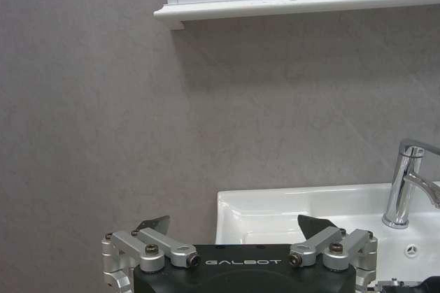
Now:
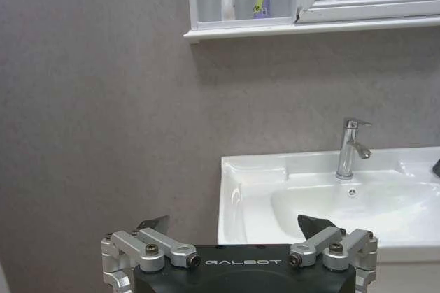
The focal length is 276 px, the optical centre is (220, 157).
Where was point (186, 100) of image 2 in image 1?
[166, 112]
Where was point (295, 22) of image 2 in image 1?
out of view
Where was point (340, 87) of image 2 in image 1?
[391, 93]
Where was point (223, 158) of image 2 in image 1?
[220, 193]
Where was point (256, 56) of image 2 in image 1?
[268, 48]
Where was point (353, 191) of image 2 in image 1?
[413, 250]
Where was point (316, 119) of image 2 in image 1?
[354, 140]
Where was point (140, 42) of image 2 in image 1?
[98, 27]
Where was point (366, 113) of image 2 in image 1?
[428, 131]
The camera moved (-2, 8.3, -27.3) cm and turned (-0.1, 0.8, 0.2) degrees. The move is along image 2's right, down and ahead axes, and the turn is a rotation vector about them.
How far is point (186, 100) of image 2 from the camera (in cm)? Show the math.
Match in image 1: (166, 112)
Lens distortion: small
With the camera's turn undone = (166, 112) rotated by (0.1, -0.8, -0.2) degrees = (162, 112)
Parallax in x = 162 - 186 = -24 px
Pixels from centre = 162 - 220 = -58 px
Depth = (focal length × move right - pixels from centre × move ahead) / parallax = (276 × (-2) - (-58) × (-27.3)) / (-24) = (-552 - 1583.4) / (-24) = -2135.4 / (-24) = 89.0 cm
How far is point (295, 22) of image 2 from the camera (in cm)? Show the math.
Match in image 1: out of view, so can't triangulate
Estimated depth ≈ 71.1 cm
